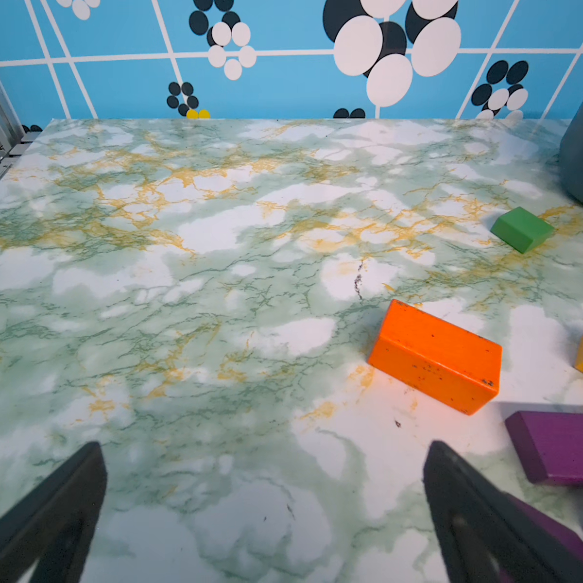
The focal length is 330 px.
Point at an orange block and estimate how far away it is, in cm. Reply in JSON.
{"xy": [425, 351], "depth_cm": 17.1}
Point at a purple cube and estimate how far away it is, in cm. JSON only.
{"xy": [574, 448], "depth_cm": 15.6}
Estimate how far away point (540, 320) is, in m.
0.22
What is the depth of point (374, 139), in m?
0.38
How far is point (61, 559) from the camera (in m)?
0.08
